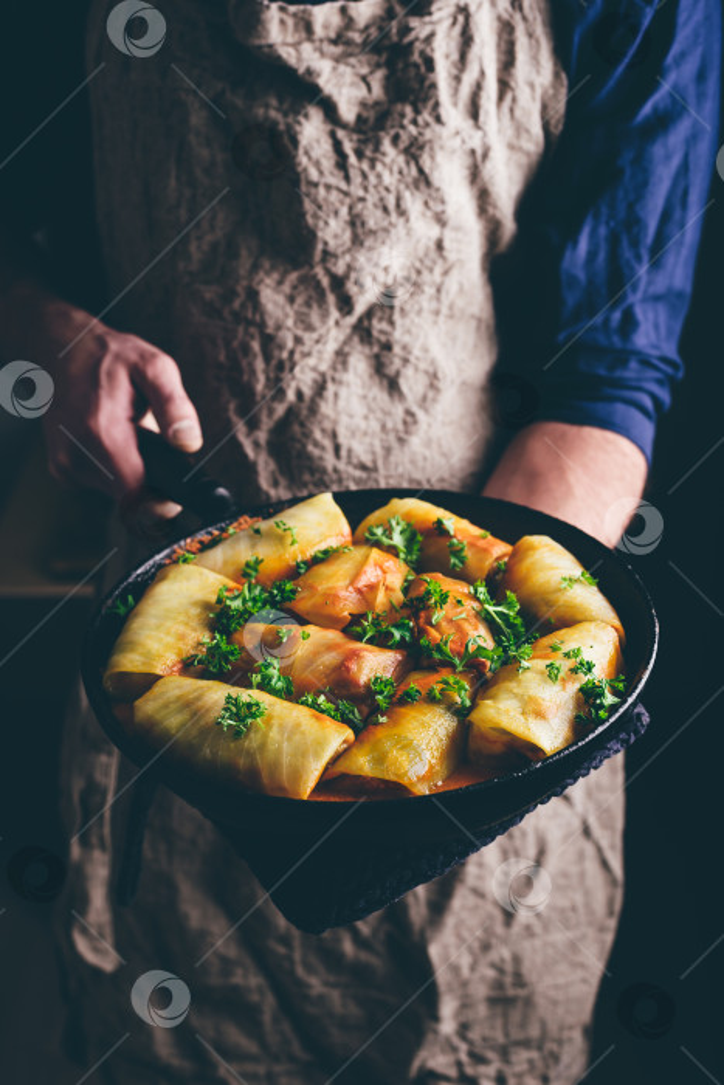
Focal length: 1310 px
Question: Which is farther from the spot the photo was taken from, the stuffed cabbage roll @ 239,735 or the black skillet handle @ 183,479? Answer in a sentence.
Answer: When the stuffed cabbage roll @ 239,735 and the black skillet handle @ 183,479 are compared by camera distance, the farther is the black skillet handle.

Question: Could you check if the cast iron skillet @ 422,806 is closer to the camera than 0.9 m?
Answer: yes

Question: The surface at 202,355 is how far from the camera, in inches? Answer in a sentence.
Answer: The z-distance from the camera to the surface at 202,355 is 37.7 in.

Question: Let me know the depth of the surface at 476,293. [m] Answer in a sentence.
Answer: The depth of the surface at 476,293 is 0.962 m.

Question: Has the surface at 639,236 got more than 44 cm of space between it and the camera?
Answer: yes

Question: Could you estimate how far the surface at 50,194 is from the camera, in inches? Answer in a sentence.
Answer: From the viewpoint of this photo, the surface at 50,194 is 41.3 in away.

